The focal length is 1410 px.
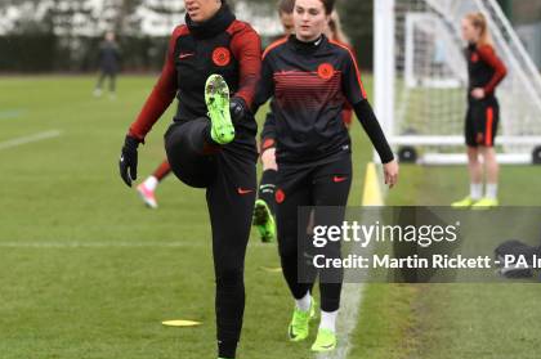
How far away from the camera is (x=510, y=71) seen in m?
19.8

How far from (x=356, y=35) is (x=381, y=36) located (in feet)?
169

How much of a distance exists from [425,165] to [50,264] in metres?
9.74

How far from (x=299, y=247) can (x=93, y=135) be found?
1817 cm

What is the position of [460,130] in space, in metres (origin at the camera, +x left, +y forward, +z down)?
(-3.22, 23.95, -0.83)

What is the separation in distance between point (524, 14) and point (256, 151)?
56.6 metres

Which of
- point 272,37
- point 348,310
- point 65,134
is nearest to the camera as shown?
point 348,310

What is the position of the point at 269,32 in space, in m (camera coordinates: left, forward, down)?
(0.03, 77.23, -8.07)

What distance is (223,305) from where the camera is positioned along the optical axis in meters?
6.62

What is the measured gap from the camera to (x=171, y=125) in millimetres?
6603

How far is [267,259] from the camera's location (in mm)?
10843

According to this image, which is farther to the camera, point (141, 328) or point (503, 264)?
point (141, 328)

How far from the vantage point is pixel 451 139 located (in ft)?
61.1

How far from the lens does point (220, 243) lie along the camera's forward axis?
6591 mm

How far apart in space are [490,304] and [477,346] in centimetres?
130

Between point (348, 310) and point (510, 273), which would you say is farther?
point (348, 310)

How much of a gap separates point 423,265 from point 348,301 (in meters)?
2.87

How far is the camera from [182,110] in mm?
6627

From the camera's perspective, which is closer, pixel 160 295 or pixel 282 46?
pixel 282 46

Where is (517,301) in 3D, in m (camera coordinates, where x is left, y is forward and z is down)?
(-1.57, 9.01, 0.78)

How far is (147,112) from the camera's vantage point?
6.88m

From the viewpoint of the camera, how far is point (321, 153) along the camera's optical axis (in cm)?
751

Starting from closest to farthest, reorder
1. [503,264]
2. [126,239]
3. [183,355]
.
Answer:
[503,264] < [183,355] < [126,239]
